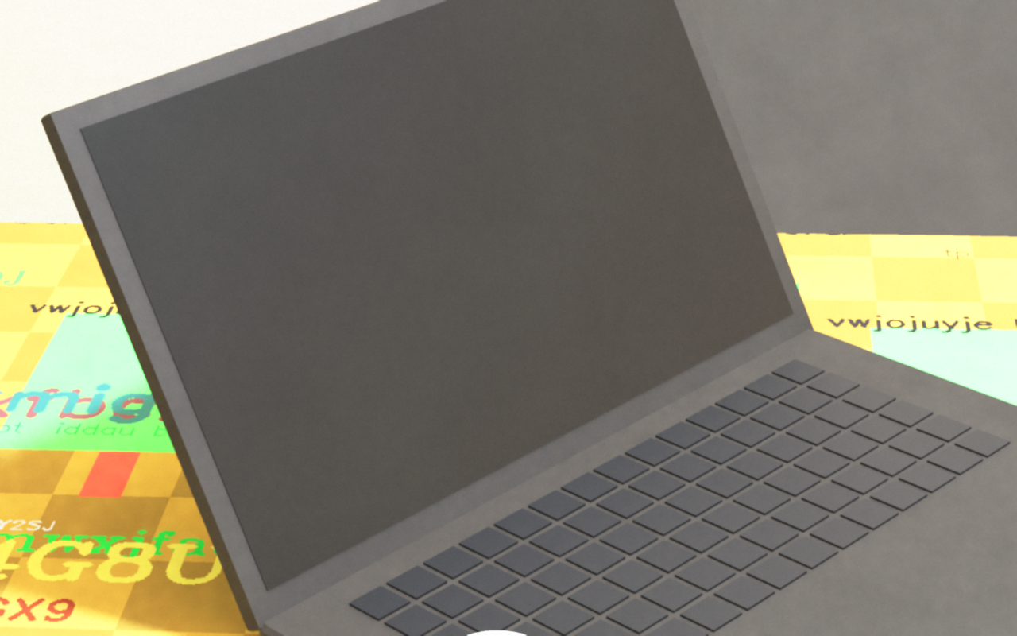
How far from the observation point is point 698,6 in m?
2.369

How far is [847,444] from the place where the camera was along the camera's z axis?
1.011m

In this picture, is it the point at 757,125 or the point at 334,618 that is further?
the point at 757,125

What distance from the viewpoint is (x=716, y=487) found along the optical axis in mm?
982

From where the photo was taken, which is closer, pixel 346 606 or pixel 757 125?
pixel 346 606

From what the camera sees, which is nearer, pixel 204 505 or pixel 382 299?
pixel 204 505

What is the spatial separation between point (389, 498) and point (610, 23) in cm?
24.4

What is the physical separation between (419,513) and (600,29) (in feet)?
0.773

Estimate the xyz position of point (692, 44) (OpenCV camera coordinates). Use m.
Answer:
(0.081, -0.121, 1.094)

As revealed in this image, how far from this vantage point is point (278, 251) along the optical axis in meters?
0.937

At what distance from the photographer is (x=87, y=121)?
895mm

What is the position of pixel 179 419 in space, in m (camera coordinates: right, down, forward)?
(-0.119, 0.037, 0.897)

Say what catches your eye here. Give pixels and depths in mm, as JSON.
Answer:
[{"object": "laptop", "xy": [519, 343], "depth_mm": 1002}]

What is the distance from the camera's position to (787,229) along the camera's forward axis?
2.462 metres

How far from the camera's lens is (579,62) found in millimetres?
1049

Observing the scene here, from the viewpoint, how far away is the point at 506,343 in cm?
99.8

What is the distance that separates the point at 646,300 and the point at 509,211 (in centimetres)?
7.8

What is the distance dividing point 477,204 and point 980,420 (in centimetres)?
22.8
